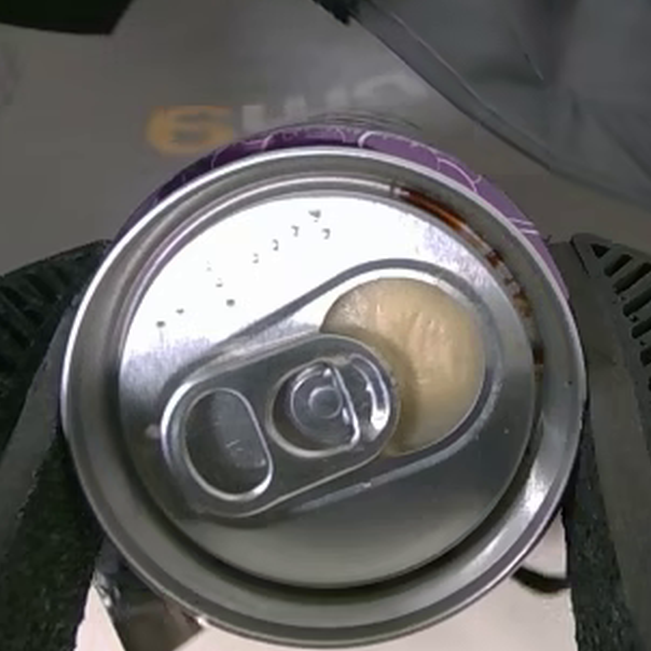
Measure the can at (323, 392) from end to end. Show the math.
Real size ≈ 5.5 cm
Opposite edges: (249, 138), (395, 636)
Size in the image = √((395 − 249)² + (636 − 138)²) = 519 px
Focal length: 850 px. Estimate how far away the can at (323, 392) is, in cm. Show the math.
Depth = focal length × real size / size in the image = 850 × 5.5 / 519 = 9.0 cm
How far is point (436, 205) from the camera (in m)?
0.09
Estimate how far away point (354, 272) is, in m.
0.09
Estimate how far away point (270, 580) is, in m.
0.09
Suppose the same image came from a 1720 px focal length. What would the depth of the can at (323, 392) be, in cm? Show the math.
Depth = focal length × real size / size in the image = 1720 × 5.5 / 519 = 18.2 cm
